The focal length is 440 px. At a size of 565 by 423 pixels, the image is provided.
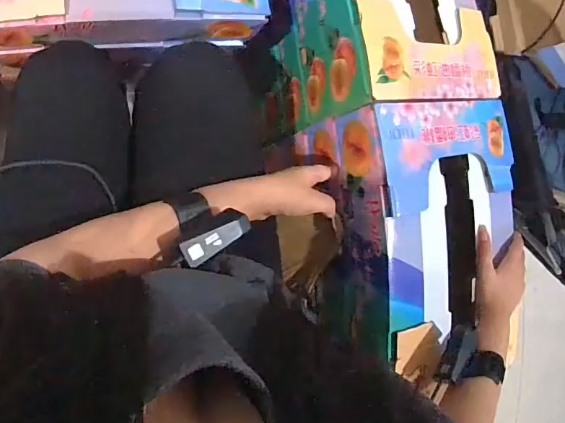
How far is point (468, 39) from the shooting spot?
0.560m

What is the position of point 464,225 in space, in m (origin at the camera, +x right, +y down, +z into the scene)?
(0.245, 0.026, 0.559)

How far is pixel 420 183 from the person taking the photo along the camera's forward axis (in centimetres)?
51.4

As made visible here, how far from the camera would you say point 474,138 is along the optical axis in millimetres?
556

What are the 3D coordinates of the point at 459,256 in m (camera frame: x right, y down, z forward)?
(0.238, 0.067, 0.556)

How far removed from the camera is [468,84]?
0.557 m

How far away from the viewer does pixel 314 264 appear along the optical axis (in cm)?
58.8

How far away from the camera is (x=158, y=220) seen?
400 mm

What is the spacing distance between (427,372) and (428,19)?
51.5cm

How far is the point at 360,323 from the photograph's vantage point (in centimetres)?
56.1

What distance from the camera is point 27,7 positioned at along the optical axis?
1.355 feet

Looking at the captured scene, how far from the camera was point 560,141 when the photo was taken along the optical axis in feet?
2.413

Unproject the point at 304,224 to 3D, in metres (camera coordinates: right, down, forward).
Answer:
(0.028, 0.017, 0.571)
